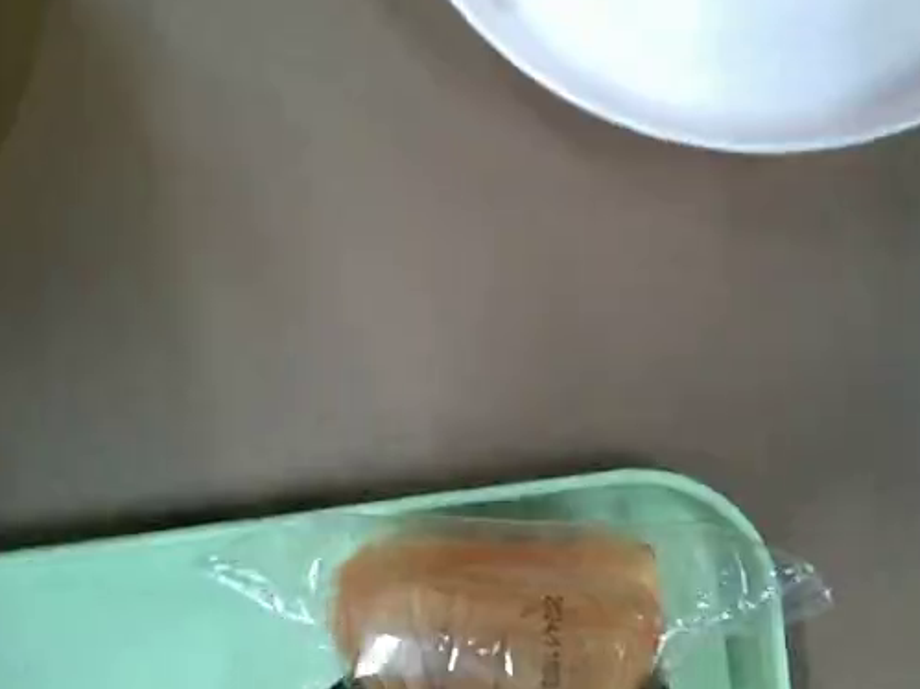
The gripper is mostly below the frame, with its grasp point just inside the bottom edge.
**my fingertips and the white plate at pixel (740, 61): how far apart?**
Roughly 5.9 in.

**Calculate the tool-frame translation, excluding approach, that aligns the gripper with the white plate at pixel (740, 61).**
2.1 in right and 5.4 in up.

